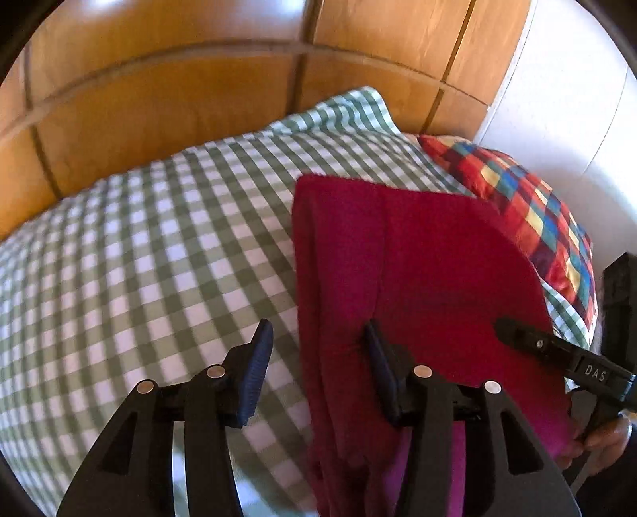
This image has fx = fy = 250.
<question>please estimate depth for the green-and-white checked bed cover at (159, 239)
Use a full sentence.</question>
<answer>The green-and-white checked bed cover at (159, 239) sits 17.5 cm from the camera.</answer>
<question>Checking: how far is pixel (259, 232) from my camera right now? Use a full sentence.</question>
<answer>The distance from the camera to pixel (259, 232) is 20.1 cm.</answer>
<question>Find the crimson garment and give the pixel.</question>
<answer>(418, 278)</answer>
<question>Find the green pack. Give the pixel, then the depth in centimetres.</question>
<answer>The camera can't see the green pack from here.</answer>
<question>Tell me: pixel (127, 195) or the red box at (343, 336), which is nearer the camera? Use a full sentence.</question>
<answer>I can't find the red box in this picture.</answer>
